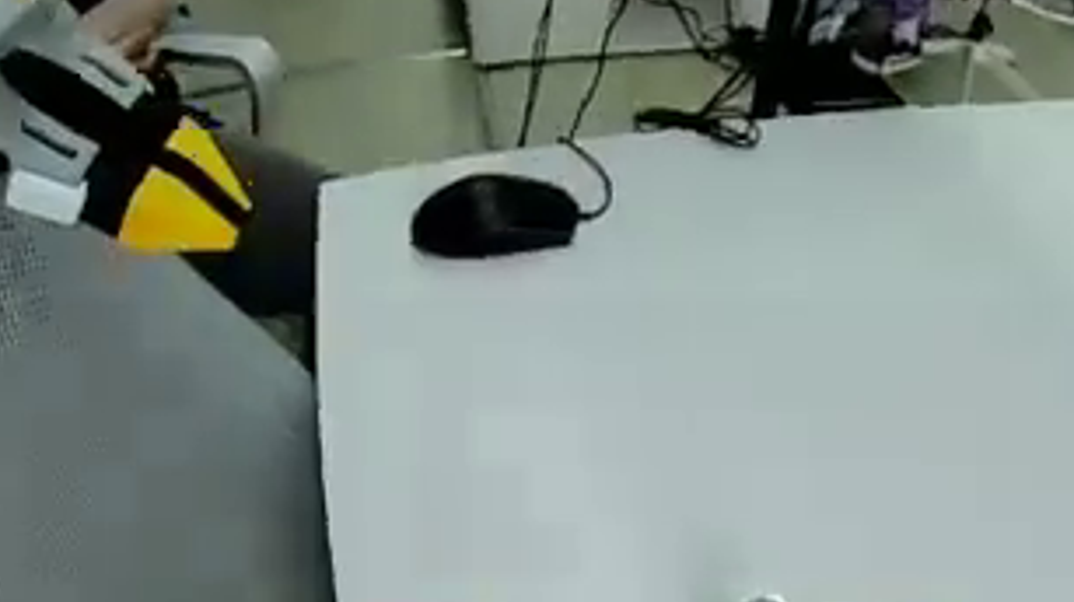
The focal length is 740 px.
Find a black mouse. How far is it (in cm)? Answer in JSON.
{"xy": [481, 211], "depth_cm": 47.6}
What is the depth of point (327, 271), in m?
0.472
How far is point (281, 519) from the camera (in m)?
0.346
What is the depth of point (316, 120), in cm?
204.8
